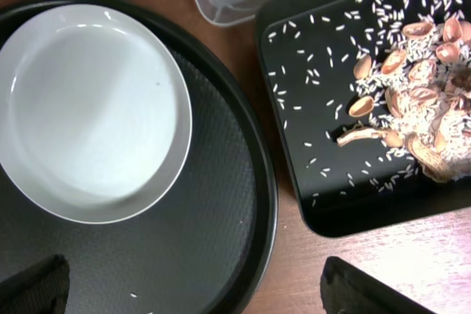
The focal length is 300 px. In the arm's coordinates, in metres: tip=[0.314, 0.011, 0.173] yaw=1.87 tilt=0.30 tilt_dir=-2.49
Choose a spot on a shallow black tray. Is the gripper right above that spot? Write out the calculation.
Shallow black tray: at (344, 214)
Spot straight below the gripper: (215, 172)
Error right in the image ≈ 0.113 m
Error up in the image ≈ -0.033 m
Image right, in the arm's axes = (cos(yaw), sin(yaw)) = (cos(1.87), sin(1.87)) = (-0.295, 0.956)
Image up, in the arm's axes = (-sin(yaw), cos(yaw)) = (-0.956, -0.295)
Move = error right · image right + error up · image up = 0.113 · (-0.295, 0.956) + (-0.033) · (-0.956, -0.295) = (-0.002, 0.118) m
Goal = tip + move = (0.314, 0.011) + (-0.002, 0.118) = (0.312, 0.129) m
Length of the move = √((-0.002)² + 0.118²) = 0.118 m
Lined up (within 0.02 m)? 0.118 ≥ 0.02, so no
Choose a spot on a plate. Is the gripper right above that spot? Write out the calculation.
Plate: at (90, 112)
Spot straight below the gripper: (215, 172)
Error right in the image ≈ -0.116 m
Error up in the image ≈ 0.054 m
Image right, in the arm's axes = (cos(yaw), sin(yaw)) = (cos(1.87), sin(1.87)) = (-0.295, 0.956)
Image up, in the arm's axes = (-sin(yaw), cos(yaw)) = (-0.956, -0.295)
Move = error right · image right + error up · image up = -0.116 · (-0.295, 0.956) + 0.054 · (-0.956, -0.295) = (-0.017, -0.127) m
Goal = tip + move = (0.314, 0.011) + (-0.017, -0.127) = (0.297, -0.116) m
Length of the move = √((-0.017)² + (-0.127)²) = 0.128 m
Lined up (within 0.02 m)? 0.128 ≥ 0.02, so no
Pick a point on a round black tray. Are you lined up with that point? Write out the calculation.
Round black tray: at (182, 255)
Spot straight below the gripper: (215, 172)
Error right in the image ≈ -0.030 m
Error up in the image ≈ -0.083 m
Image right, in the arm's axes = (cos(yaw), sin(yaw)) = (cos(1.87), sin(1.87)) = (-0.295, 0.956)
Image up, in the arm's axes = (-sin(yaw), cos(yaw)) = (-0.956, -0.295)
Move = error right · image right + error up · image up = -0.030 · (-0.295, 0.956) + (-0.083) · (-0.956, -0.295) = (0.088, -0.004) m
Goal = tip + move = (0.314, 0.011) + (0.088, -0.004) = (0.402, 0.007) m
Length of the move = √(0.088² + (-0.004)²) = 0.088 m
Lined up (within 0.02 m)? 0.088 ≥ 0.02, so no
